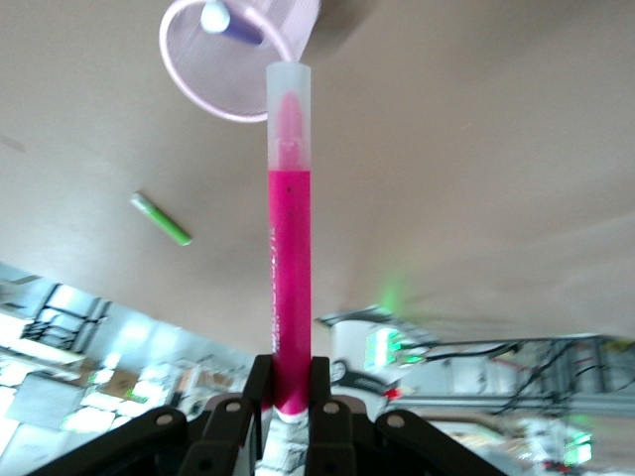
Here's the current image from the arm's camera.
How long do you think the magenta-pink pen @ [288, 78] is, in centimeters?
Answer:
12 cm
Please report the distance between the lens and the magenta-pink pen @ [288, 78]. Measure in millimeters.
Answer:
119 mm
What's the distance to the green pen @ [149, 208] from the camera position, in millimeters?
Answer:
601 mm
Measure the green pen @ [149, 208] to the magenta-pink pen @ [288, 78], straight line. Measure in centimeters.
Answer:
55 cm
